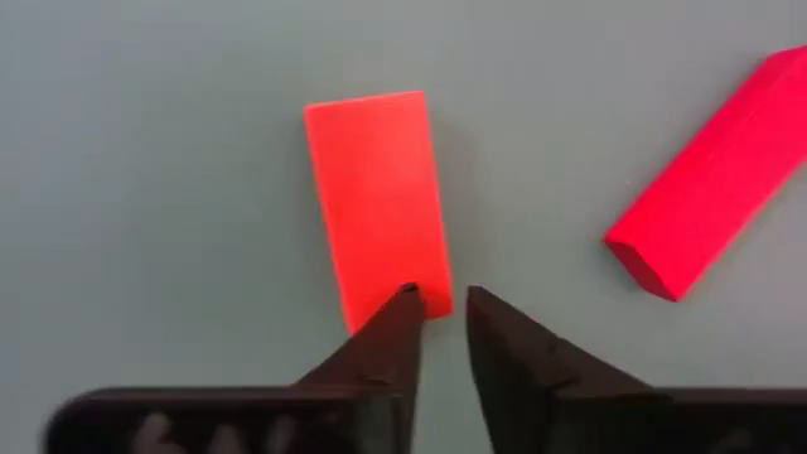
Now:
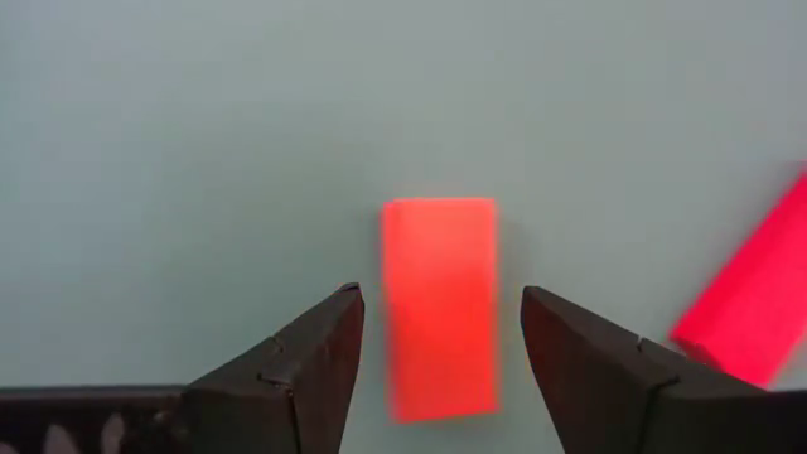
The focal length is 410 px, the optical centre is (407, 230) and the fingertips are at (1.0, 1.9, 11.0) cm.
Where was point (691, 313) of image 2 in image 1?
[628, 214]
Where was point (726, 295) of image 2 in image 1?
[664, 195]
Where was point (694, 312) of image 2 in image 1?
[631, 212]
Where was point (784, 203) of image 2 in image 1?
[738, 97]
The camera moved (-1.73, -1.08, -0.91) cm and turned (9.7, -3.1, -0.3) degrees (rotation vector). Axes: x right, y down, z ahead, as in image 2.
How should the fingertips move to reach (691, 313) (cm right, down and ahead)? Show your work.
In image 1: (628, 214)
Lens distortion: small, but the parallax is too slight for a reliable depth
Depth ≈ 14.2 cm
Right of the camera ≈ 10.0 cm
Down from the camera ≈ 2.9 cm
From the fingertips = (right, down, depth) - fingertips = (10.0, 2.9, 14.2) - (1.0, 1.9, 11.0) = (9.0, 1.0, 3.2) cm
Is that point where the fingertips would close? no
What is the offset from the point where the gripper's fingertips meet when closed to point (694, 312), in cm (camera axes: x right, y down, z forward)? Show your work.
In image 1: (631, 212)
Lens distortion: small
Corrected for the turn = (631, 212) rotated by (-9.7, 3.1, 0.3) degrees = (662, 284)
Parallax in x = 662 - 694 = -32 px
Pixels from centre = 662 - 407 = 255 px
Depth = (focal length · move right - pixels from centre · move ahead) / parallax = (410 · (-1.73) - 255 · (-0.91)) / (-32) = (-709.3 - (-232.05)) / (-32) = -477.25 / (-32) = 14.9 cm
Right of the camera ≈ 10.6 cm
Down from the camera ≈ 3.0 cm
From the fingertips = (right, down, depth) - fingertips = (10.6, 3.0, 14.9) - (1.0, 1.9, 11.0) = (9.6, 1.1, 3.9) cm
Is that point where the fingertips would close? no
